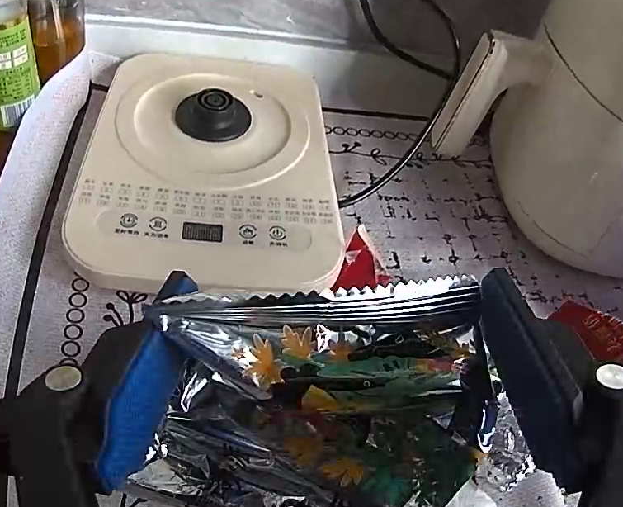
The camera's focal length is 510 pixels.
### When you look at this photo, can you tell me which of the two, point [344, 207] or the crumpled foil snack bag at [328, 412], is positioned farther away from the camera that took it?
Point [344, 207] is deeper.

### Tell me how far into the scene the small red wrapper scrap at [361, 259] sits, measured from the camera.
That's 304mm.

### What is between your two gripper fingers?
A shiny foil bag with a floral print.

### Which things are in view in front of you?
I can see a cream electric base, a pale jug or kettle with a handle, a black cable, bottles, a patterned foil bag, red scraps and a patterned cloth.

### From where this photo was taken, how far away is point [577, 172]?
I'd estimate 318mm.

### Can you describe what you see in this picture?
My gripper's fingers are on either side of a shiny, flower-patterned foil bag above a patterned cloth, with a cream electric kettle base, a pale kettle or jug and some bottles behind it.

